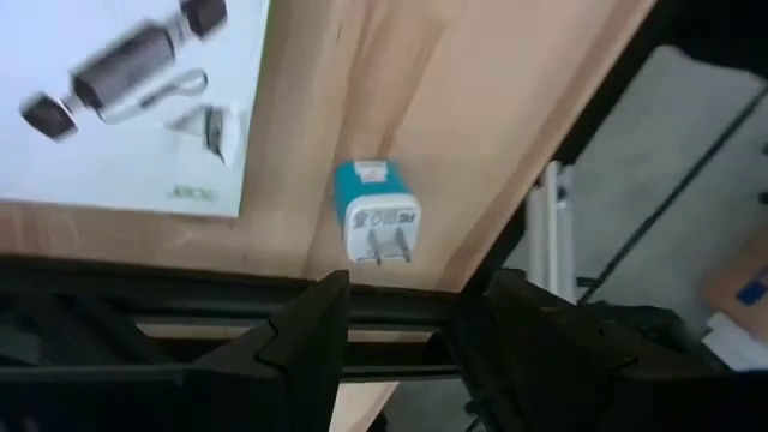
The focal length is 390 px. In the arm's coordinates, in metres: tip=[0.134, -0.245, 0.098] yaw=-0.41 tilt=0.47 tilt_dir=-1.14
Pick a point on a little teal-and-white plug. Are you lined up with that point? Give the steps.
Little teal-and-white plug: at (378, 225)
Going straight down, the gripper lands at: (336, 144)
Offset right in the picture ≈ 0.008 m
Offset up in the picture ≈ -0.023 m
Picture right, in the arm's axes = (cos(yaw), sin(yaw)) = (cos(-0.41), sin(-0.41)) = (0.917, -0.399)
Picture up, in the arm's axes = (-sin(yaw), cos(yaw)) = (0.399, 0.917)
Move = offset right * picture right + offset up * picture up = 0.008 * (0.917, -0.399) + (-0.023) * (0.399, 0.917) = (-0.002, -0.024) m
Goal = tip + move = (0.134, -0.245) + (-0.002, -0.024) = (0.132, -0.269) m
Distance to move = sqrt((-0.002)^2 + (-0.024)^2) = 0.024 m
Lined up (within 0.02 m)? 0.024 >= 0.02, so no
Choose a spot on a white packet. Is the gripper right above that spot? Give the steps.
White packet: at (132, 108)
Going straight down, the gripper lands at: (336, 144)
Offset right in the picture ≈ -0.073 m
Offset up in the picture ≈ 0.032 m
Picture right, in the arm's axes = (cos(yaw), sin(yaw)) = (cos(-0.41), sin(-0.41)) = (0.917, -0.399)
Picture up, in the arm's axes = (-sin(yaw), cos(yaw)) = (0.399, 0.917)
Move = offset right * picture right + offset up * picture up = -0.073 * (0.917, -0.399) + 0.032 * (0.399, 0.917) = (-0.054, 0.058) m
Goal = tip + move = (0.134, -0.245) + (-0.054, 0.058) = (0.080, -0.187) m
Distance to move = sqrt((-0.054)^2 + 0.058^2) = 0.079 m
Lined up (within 0.02 m)? 0.079 >= 0.02, so no
